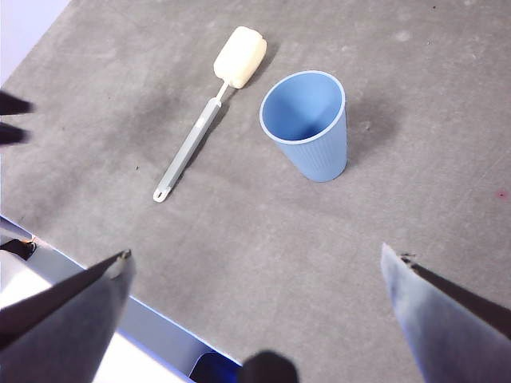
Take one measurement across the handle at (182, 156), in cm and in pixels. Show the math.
True span ≈ 16.4 cm
Opposite edges: (156, 201), (216, 99)
Apparent span = √((216 - 156)² + (201 - 99)²) = 118 px
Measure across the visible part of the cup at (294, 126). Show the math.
True span ≈ 7.8 cm
Opposite edges: (262, 127), (346, 125)
Apparent span = √((346 - 262)² + (127 - 125)²) = 84 px
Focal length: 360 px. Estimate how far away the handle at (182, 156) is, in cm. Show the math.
Depth = focal length · true span / apparent span = 360 · 16.4 / 118 = 50.0 cm
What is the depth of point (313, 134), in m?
0.43
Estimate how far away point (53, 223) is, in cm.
53.6
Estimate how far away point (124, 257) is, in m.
0.10
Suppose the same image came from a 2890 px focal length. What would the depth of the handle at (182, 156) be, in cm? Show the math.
Depth = focal length · true span / apparent span = 2890 · 16.4 / 118 = 401.7 cm
